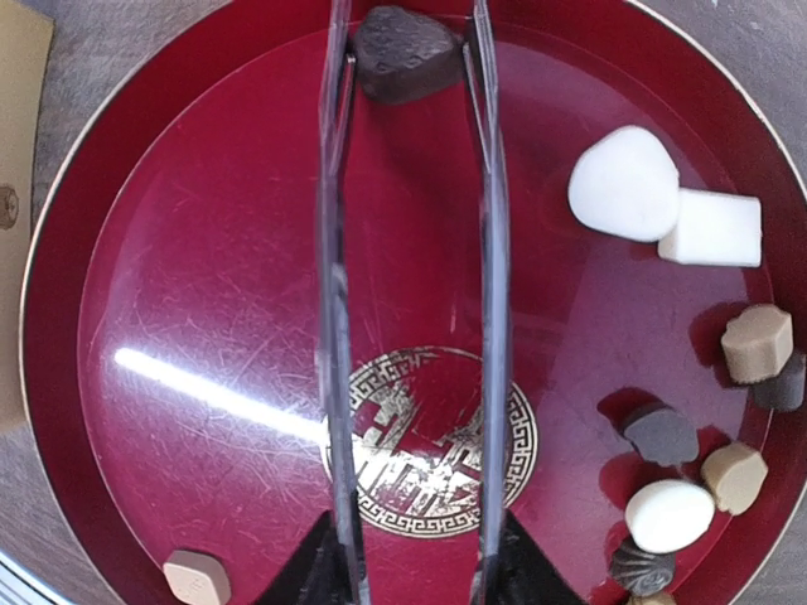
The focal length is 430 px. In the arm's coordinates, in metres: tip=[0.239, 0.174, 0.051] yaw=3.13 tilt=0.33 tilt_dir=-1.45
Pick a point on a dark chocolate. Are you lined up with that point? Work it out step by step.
Dark chocolate: pixel (407, 53)
Spot straight below the gripper: (421, 459)
Offset right in the picture ≈ -0.001 m
Offset up in the picture ≈ 0.119 m
Picture right, in the arm's axes = (cos(yaw), sin(yaw)) = (cos(3.13), sin(3.13)) = (-1.000, 0.012)
Picture up, in the arm's axes = (-sin(yaw), cos(yaw)) = (-0.012, -1.000)
Move = offset right × picture right + offset up × picture up = -0.001 × (-1.000, 0.012) + 0.119 × (-0.012, -1.000) = (0.000, -0.119) m
Target = tip + move = (0.239, 0.174) + (0.000, -0.119) = (0.239, 0.055) m
Distance to move = √(0.000² + (-0.119)²) = 0.119 m
Lined up (within 0.02 m)? 0.119 ≥ 0.02, so no
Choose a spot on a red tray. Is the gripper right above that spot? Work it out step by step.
Red tray: pixel (169, 324)
Spot straight below the gripper: (421, 459)
Offset right in the picture ≈ -0.085 m
Offset up in the picture ≈ 0.044 m
Picture right, in the arm's axes = (cos(yaw), sin(yaw)) = (cos(3.13), sin(3.13)) = (-1.000, 0.012)
Picture up, in the arm's axes = (-sin(yaw), cos(yaw)) = (-0.012, -1.000)
Move = offset right × picture right + offset up × picture up = -0.085 × (-1.000, 0.012) + 0.044 × (-0.012, -1.000) = (0.084, -0.045) m
Target = tip + move = (0.239, 0.174) + (0.084, -0.045) = (0.323, 0.129) m
Distance to move = √(0.084² + (-0.045)²) = 0.095 m
Lined up (within 0.02 m)? 0.095 ≥ 0.02, so no
